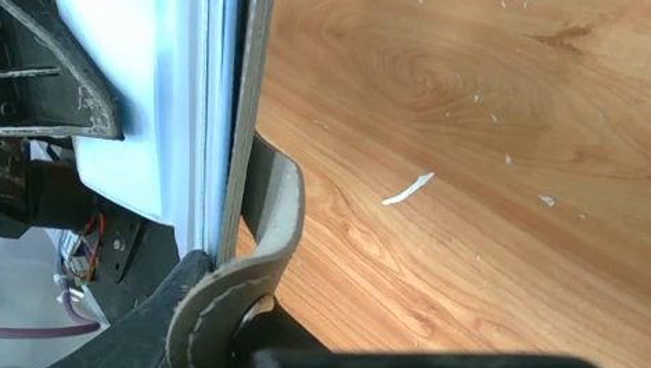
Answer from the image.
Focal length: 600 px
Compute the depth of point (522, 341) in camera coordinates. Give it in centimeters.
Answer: 26.6 centimeters
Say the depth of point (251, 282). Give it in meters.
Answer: 0.098 meters
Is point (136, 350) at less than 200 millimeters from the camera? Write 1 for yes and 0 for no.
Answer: 1
